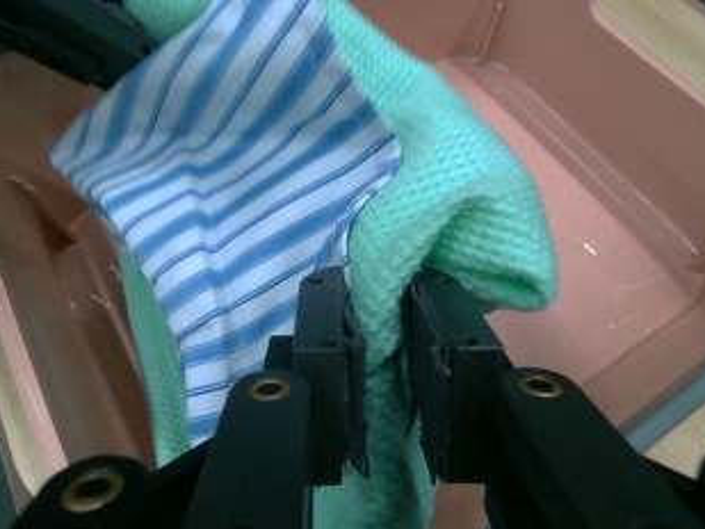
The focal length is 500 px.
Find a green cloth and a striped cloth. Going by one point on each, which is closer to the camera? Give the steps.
Green cloth: at (455, 220), depth ≈ 9.6 cm
Striped cloth: at (229, 156), depth ≈ 12.1 cm
Depths: 9.6 < 12.1
Answer: green cloth
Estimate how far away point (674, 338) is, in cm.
17.1
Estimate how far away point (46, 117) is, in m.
0.176
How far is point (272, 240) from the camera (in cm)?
11.3
